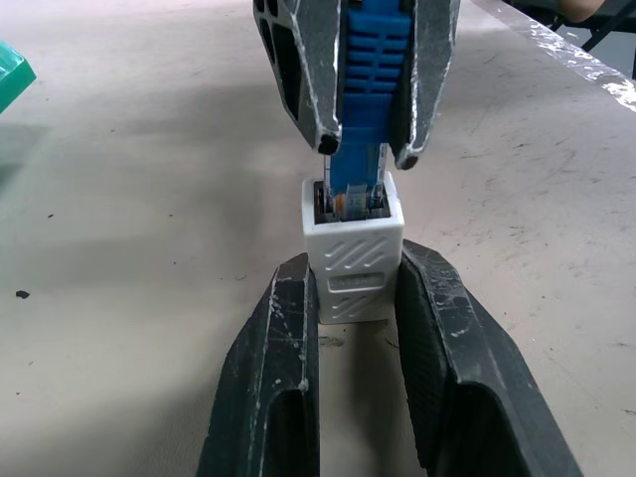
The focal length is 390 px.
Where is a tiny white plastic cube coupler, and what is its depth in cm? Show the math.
Position in the image: (356, 253)
Opposite edges: (308, 253), (401, 244)
Size in the image = sqrt((401 - 308)^2 + (253 - 244)^2) = 93 px
Physical size: about 1.9 cm
Distance from the camera = focal length * physical size / size in the image = 390 * 1.9 / 93 = 8.0 cm
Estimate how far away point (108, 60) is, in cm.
21.4
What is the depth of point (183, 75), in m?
0.198
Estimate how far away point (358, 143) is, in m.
0.076
